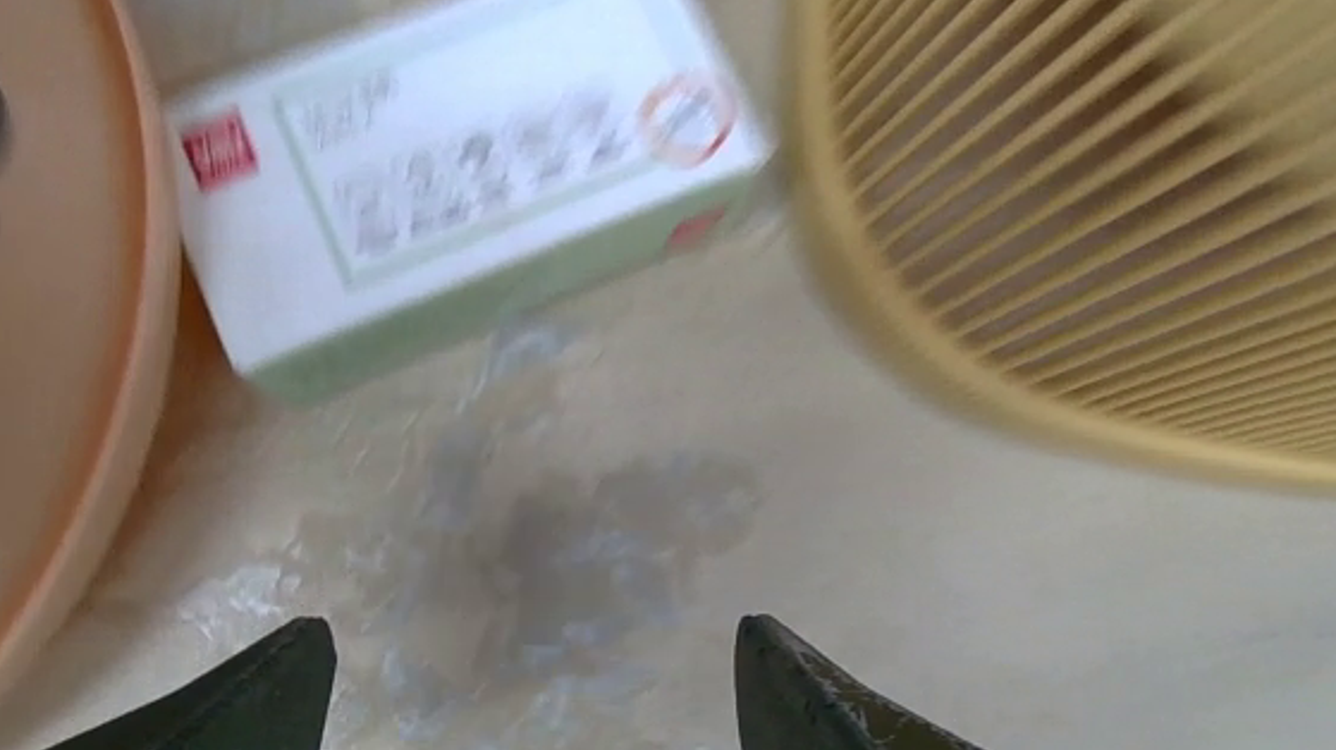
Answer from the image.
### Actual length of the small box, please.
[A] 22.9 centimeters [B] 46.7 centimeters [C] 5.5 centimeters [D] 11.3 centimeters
D

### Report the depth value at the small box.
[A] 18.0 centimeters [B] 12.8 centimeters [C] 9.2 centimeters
A

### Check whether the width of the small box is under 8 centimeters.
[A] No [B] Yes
B

